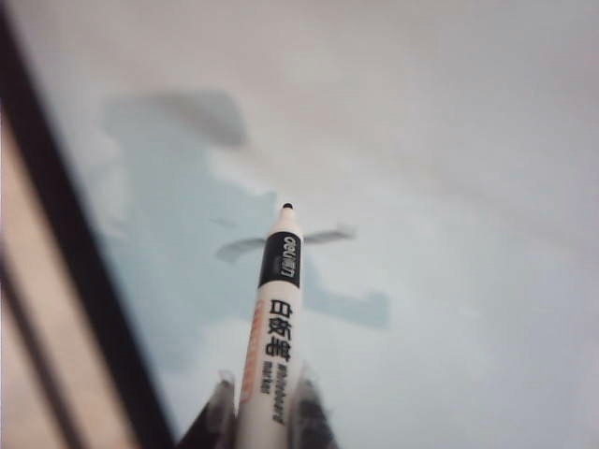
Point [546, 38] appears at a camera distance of 45.9 centimetres.
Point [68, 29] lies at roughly 32.7 centimetres from the camera.
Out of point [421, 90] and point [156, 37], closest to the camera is point [156, 37].
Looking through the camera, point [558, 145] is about 46.7 centimetres away.
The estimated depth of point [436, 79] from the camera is 43.2 centimetres.
